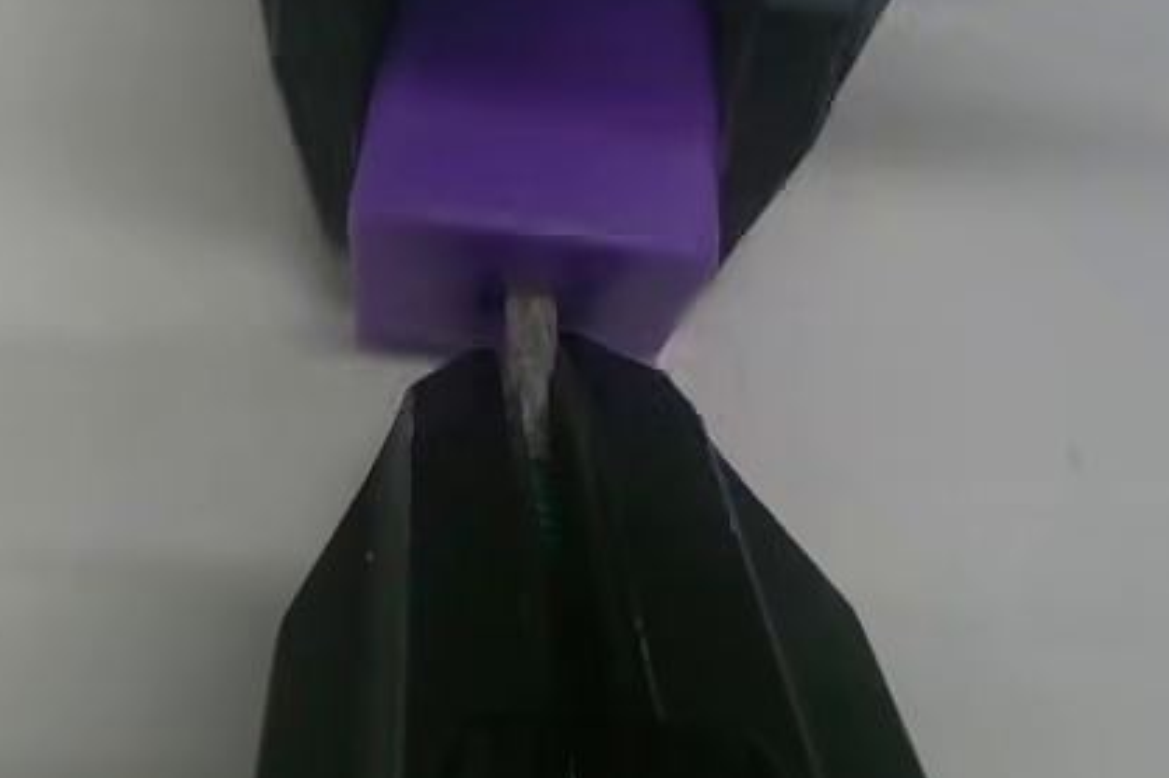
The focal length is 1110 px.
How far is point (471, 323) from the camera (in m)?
0.097
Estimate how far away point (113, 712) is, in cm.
9.0
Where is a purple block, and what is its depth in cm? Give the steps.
Position in the image: (543, 124)
Endpoints: (364, 143), (716, 153)
Span in pixels = √((716 - 364)² + (153 - 143)²) = 352 px
Real span ≈ 2.8 cm
Depth = focal length · real span / span in pixels = 1110 · 2.8 / 352 = 8.8 cm
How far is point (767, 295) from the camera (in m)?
0.108
